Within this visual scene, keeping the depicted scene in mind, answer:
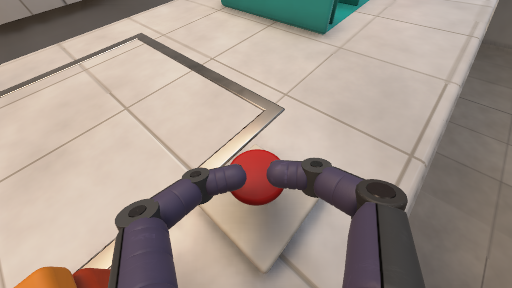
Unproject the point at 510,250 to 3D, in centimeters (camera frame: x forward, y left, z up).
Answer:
(90.6, -123.1, -51.5)

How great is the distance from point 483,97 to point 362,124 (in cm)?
214.5

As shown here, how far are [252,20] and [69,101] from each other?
41.7 cm

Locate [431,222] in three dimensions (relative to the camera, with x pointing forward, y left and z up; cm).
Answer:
(99.8, -93.5, -41.8)

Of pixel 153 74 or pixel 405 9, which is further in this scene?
pixel 405 9

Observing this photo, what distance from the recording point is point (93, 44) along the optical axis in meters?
0.442

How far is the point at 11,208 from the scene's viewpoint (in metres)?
0.209

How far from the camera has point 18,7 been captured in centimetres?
74.0

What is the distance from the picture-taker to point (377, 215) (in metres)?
0.069

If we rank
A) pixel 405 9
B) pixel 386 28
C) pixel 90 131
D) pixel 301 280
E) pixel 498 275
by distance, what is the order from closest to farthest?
1. pixel 301 280
2. pixel 90 131
3. pixel 386 28
4. pixel 405 9
5. pixel 498 275

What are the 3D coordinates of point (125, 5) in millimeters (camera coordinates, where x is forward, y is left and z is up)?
(1043, 726, 771)

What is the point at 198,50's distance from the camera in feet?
1.298

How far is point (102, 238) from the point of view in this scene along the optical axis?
0.185 metres

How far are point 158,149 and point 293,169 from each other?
20.4cm

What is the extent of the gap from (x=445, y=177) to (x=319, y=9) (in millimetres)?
1365

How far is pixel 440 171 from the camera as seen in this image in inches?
45.84

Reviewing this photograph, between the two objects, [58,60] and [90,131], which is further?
[58,60]

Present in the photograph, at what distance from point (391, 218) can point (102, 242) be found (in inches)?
9.43

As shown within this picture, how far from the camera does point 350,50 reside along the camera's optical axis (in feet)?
1.185

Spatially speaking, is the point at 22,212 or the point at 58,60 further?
the point at 58,60

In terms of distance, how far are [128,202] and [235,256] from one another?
0.132 meters

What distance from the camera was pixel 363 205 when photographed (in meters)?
0.077

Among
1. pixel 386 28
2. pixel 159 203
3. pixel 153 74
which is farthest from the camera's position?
pixel 386 28
